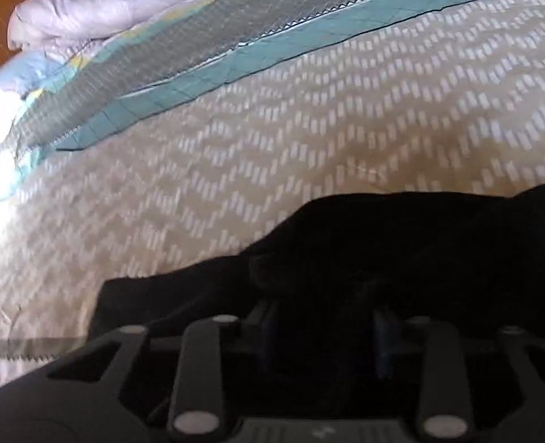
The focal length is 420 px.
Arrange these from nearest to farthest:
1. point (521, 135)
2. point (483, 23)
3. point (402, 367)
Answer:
point (402, 367)
point (521, 135)
point (483, 23)

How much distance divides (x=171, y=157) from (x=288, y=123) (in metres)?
0.115

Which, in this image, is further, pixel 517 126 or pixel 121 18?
pixel 121 18

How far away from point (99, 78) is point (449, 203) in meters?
0.660

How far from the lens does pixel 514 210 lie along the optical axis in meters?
0.146

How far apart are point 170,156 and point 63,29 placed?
0.946m

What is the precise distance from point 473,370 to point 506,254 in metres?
0.080

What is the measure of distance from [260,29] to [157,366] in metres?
0.466

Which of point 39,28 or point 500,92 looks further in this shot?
point 39,28

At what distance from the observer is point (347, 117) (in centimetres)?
28.3

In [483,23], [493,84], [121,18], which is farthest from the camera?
[121,18]

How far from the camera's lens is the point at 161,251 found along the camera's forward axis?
0.920 ft

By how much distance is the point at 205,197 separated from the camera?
297 mm

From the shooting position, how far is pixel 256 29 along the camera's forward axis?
0.477 meters

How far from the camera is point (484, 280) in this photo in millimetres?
135

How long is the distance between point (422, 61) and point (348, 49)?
81 millimetres

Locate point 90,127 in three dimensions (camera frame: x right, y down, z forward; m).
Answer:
(-0.248, -0.122, 0.523)

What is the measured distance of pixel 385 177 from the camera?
0.227 meters

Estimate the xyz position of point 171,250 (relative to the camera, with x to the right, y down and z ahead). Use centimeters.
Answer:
(-6.8, 2.0, 27.6)

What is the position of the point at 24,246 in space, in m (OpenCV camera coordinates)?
(-0.273, 0.029, 0.404)

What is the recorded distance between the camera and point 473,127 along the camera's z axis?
22.0 centimetres

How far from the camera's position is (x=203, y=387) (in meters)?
0.068

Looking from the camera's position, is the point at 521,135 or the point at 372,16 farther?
the point at 372,16
